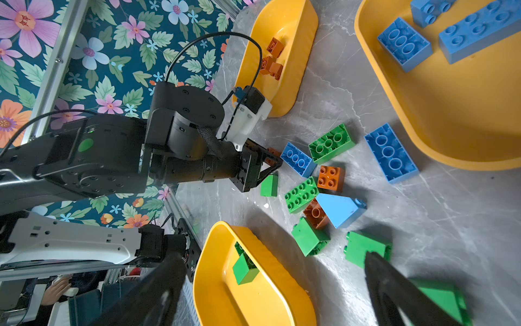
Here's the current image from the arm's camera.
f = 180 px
<question>Hey, how wide's the oblong green lego at (299, 197) in cm?</question>
<answer>3.1</answer>
<question>How much is the width of the stray green brick at (335, 141) in cm?</question>
<answer>3.6</answer>
<question>depth from camera for the stray green brick at (335, 141)
Answer in cm.</question>
<answer>27.2</answer>
<question>Can you tell how far the oblong green lego at (299, 197) is from the camera in cm?</question>
<answer>29.4</answer>
